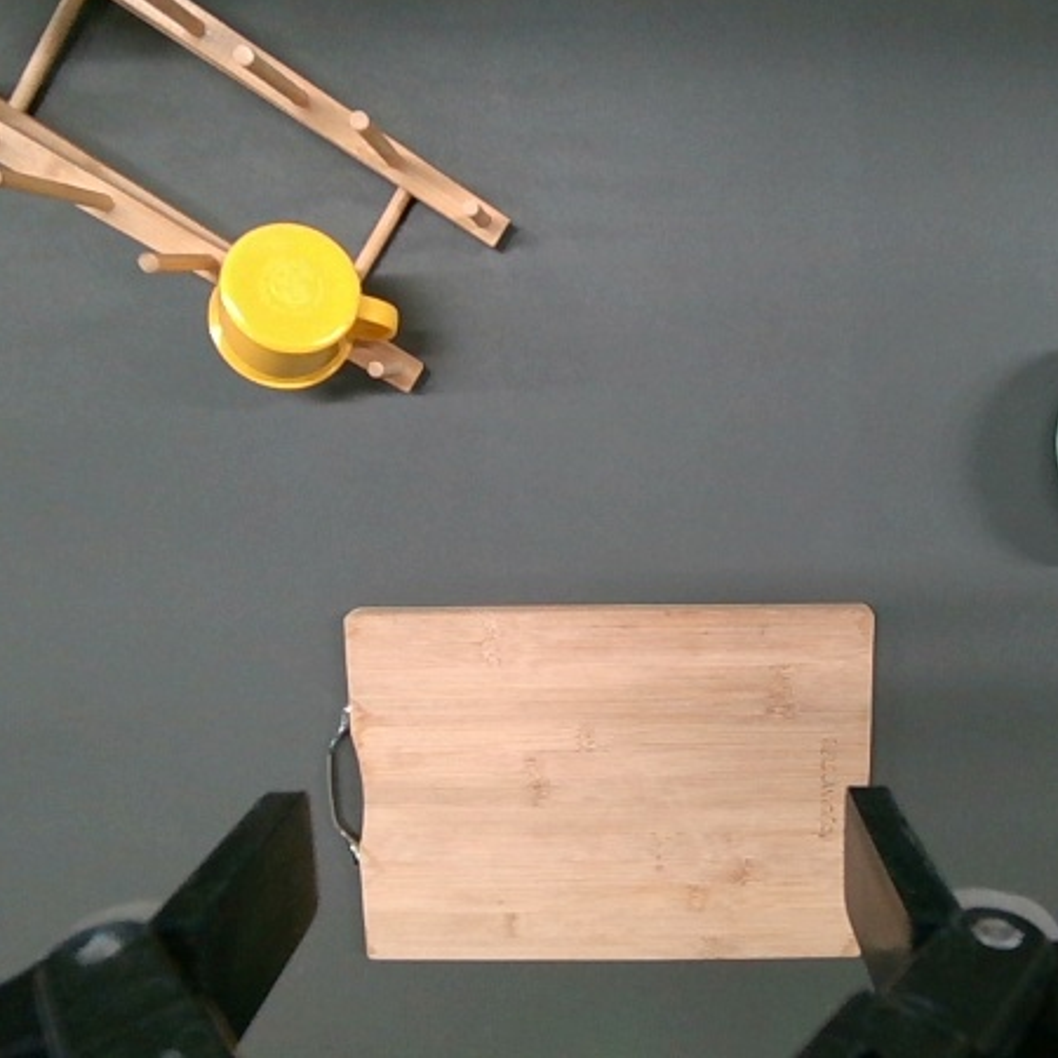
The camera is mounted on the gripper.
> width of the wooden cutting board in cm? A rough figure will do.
32
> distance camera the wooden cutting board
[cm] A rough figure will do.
58
